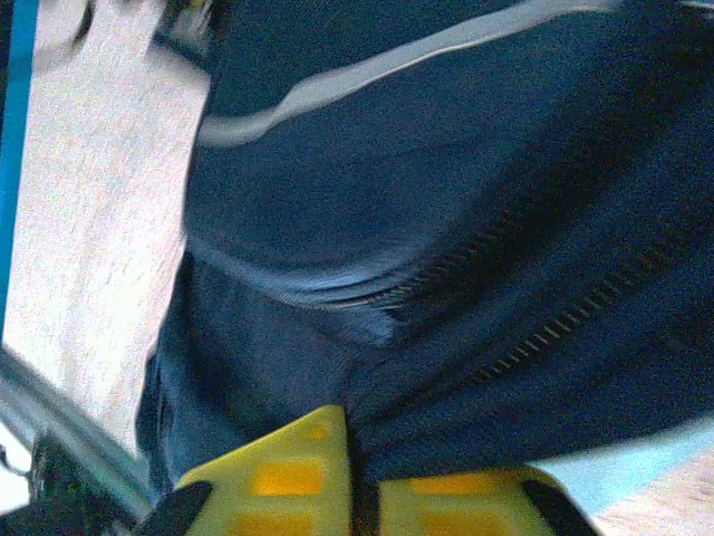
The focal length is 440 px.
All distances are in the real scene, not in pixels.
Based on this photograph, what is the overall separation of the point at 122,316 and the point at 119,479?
14.6 cm

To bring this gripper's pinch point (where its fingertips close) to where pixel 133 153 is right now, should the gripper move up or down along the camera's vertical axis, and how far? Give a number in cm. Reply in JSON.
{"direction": "up", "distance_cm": 13.6}

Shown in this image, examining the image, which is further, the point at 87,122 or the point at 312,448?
the point at 87,122

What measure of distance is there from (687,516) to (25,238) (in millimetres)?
603

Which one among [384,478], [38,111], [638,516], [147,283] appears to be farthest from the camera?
[38,111]

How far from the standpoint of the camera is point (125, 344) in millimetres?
377

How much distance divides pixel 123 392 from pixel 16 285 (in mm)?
235

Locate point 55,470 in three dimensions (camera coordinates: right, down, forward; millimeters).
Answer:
(-314, 205, 447)

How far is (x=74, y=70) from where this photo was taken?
419mm

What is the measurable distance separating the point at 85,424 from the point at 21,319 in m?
0.166

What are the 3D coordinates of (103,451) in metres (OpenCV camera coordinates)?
(-0.236, 0.165, 0.399)

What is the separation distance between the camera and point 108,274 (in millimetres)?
390

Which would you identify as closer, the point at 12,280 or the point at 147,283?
the point at 147,283

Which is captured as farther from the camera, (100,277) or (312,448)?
(100,277)

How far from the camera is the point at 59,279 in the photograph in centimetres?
43.9

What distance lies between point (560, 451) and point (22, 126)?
0.636 m

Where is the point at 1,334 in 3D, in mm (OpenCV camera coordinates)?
(-427, 74, 517)

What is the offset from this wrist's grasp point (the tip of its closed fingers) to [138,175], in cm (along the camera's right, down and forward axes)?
(-18.6, -11.6, 27.2)

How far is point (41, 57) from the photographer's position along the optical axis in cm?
45.4

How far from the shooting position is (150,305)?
35.8 centimetres

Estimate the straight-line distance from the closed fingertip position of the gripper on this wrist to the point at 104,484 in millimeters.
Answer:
416

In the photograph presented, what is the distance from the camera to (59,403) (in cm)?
44.2

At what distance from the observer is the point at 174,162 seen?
339 mm

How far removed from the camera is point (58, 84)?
17.16 inches

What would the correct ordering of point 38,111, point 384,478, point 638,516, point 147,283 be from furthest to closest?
point 38,111 > point 147,283 > point 638,516 > point 384,478

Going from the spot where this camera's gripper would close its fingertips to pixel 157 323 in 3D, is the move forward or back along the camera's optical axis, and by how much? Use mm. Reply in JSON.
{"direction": "forward", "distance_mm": 259}

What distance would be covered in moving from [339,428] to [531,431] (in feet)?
0.110
